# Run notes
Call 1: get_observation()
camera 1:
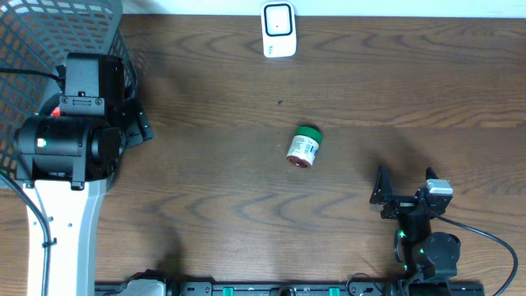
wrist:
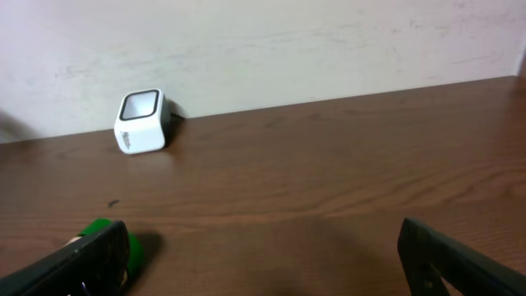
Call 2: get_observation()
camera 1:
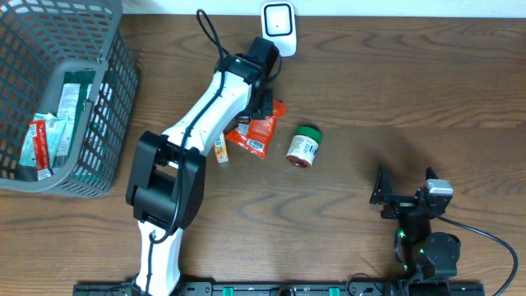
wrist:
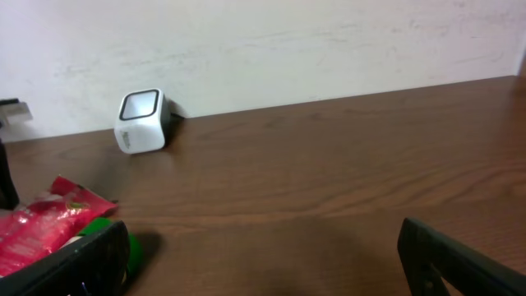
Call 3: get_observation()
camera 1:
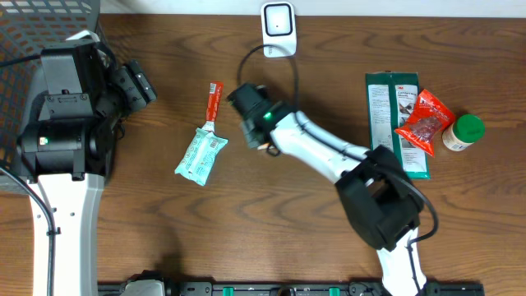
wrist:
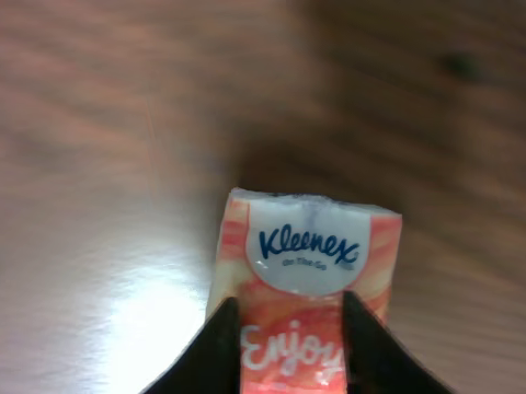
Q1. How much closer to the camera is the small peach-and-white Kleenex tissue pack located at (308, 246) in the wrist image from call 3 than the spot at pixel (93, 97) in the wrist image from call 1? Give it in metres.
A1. 0.512

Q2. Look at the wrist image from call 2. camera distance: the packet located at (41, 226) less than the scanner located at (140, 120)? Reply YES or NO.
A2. YES.

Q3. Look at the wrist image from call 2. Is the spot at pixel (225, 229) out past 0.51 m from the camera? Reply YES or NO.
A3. NO.

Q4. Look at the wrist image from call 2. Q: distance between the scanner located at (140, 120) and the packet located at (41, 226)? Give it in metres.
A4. 0.229

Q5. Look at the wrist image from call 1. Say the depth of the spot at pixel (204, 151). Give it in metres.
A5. 0.478

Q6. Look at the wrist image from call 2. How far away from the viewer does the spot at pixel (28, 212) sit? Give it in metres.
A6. 0.317

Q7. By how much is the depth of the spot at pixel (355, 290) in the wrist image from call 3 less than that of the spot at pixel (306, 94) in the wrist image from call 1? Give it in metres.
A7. 0.502

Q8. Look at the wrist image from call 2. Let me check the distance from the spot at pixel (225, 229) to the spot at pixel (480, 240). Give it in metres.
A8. 0.264

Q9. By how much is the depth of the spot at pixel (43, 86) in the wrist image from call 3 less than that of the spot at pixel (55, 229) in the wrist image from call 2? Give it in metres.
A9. 0.187

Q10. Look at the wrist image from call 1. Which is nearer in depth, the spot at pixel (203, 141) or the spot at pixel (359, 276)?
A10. spot at pixel (359, 276)

